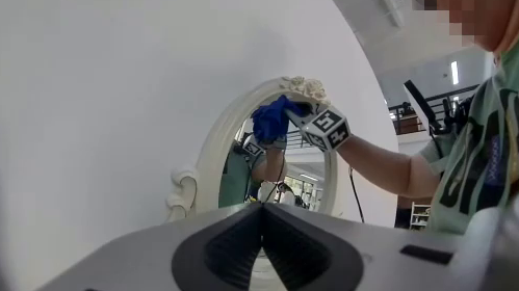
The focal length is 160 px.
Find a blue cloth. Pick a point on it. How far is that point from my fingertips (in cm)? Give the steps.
Where the fingertips would meet: pixel (271, 198), depth: about 11.0 cm
Blue cloth: pixel (270, 121), depth: about 42.8 cm
Ahead = object depth - fingertip depth = 42.8 - 11.0 = 31.8 cm
Right of the fingertips: about 2.1 cm
Down from the fingertips: about -6.8 cm
Distance = sqrt(ahead^2 + right^2 + down^2) = sqrt(31.8^2 + 2.1^2 + (-6.8)^2) = 32.6 cm
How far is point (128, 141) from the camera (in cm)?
26.0
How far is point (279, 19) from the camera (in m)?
0.602
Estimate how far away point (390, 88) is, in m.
4.327
